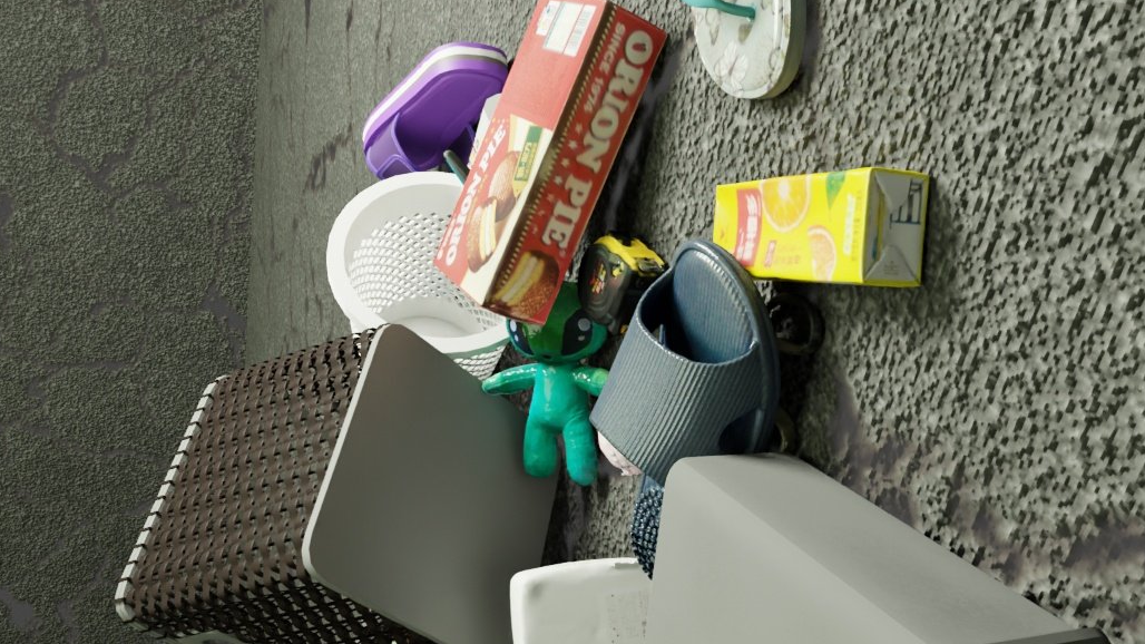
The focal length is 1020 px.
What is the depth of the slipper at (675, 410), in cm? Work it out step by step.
Opposite edges: (651, 285), (649, 575)
Actual size parallel to the image plane ≈ 18.0 cm
Size in pixels = √((651 - 649)² + (575 - 285)²) = 290 px
Depth = focal length × actual size / size in pixels = 1020 × 18.0 / 290 = 63.3 cm
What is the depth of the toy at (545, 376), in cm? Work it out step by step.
Opposite edges: (564, 282), (542, 477)
Actual size parallel to the image plane ≈ 16.1 cm
Size in pixels = √((564 - 542)² + (477 - 282)²) = 196 px
Depth = focal length × actual size / size in pixels = 1020 × 16.1 / 196 = 83.8 cm
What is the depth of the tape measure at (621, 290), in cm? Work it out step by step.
Opposite edges: (640, 240), (588, 318)
Actual size parallel to the image plane ≈ 7.0 cm
Size in pixels = √((640 - 588)² + (318 - 240)²) = 94 px
Depth = focal length × actual size / size in pixels = 1020 × 7.0 / 94 = 76.0 cm
